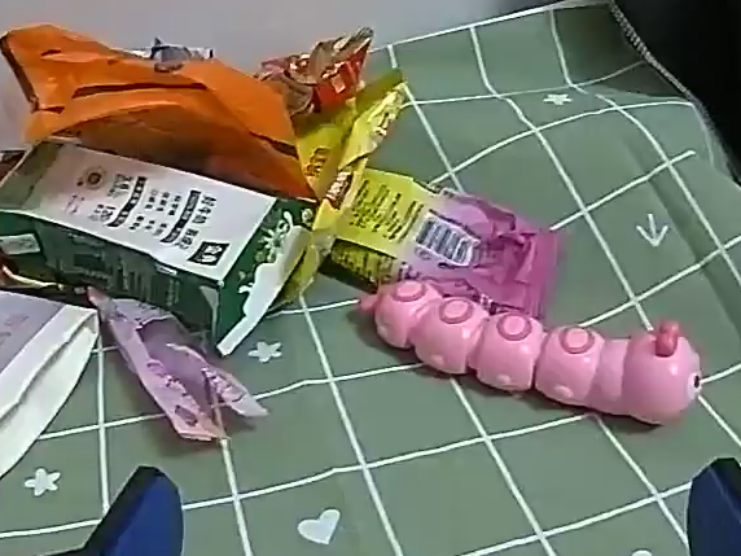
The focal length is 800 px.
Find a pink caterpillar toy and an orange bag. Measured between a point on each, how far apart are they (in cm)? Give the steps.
Pink caterpillar toy: pixel (644, 377), depth ≈ 28.8 cm
Orange bag: pixel (197, 114), depth ≈ 30.8 cm
Difference in the image plane ≈ 20.2 cm
Depth difference = 30.8 − 28.8 = 2.0 cm
Total distance = √(difference in the image plane² + depth difference²) = √(20.2² + 2.0²) = 20.3 cm
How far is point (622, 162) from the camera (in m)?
0.37
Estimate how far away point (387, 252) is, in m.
0.36
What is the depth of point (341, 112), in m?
0.38
